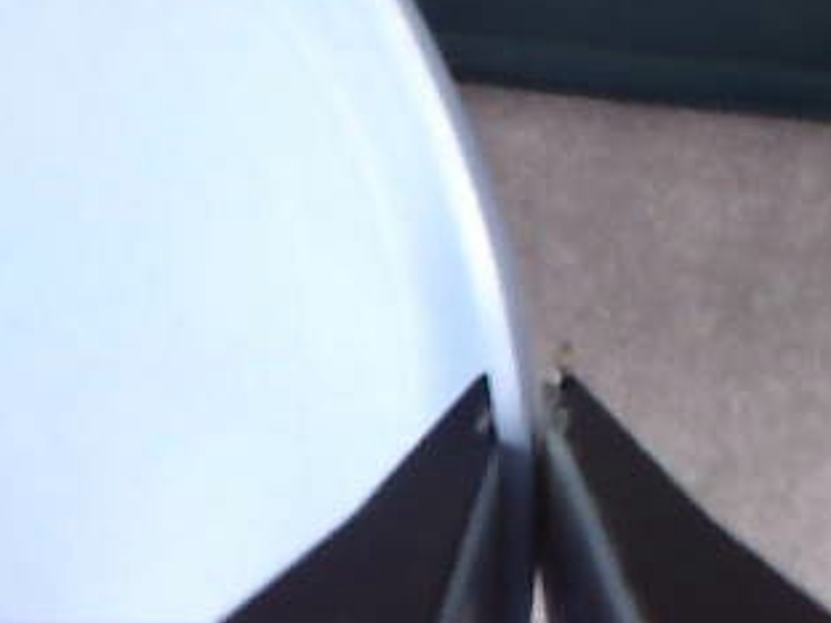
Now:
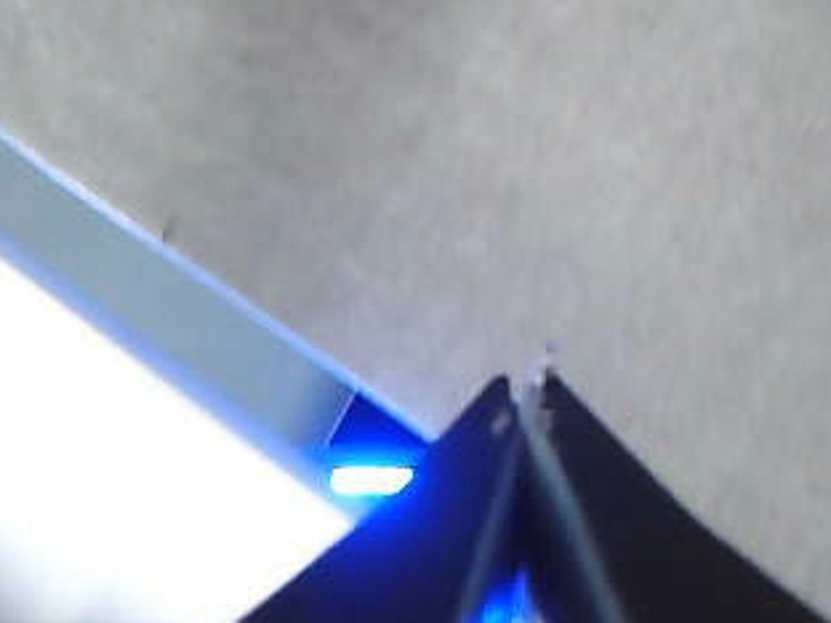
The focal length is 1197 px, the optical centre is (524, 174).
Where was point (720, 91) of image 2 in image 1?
hidden
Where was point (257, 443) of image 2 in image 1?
out of view
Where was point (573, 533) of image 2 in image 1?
on the gripper
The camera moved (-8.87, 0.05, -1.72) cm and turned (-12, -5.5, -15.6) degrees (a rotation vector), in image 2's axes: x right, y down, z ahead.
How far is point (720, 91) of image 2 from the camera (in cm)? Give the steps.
Same point in image 1: hidden, so can't triangulate
Depth by eye ≈ 37.4 cm
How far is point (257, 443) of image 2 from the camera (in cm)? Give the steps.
Same point in image 1: out of view, so can't triangulate
Depth by eye ≈ 41.4 cm
